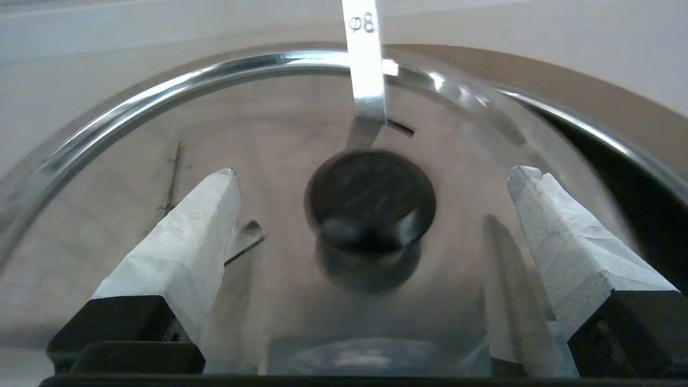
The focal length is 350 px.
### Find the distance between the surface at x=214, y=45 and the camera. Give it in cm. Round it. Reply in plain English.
In camera coordinates, the surface at x=214, y=45 has a depth of 25 cm.

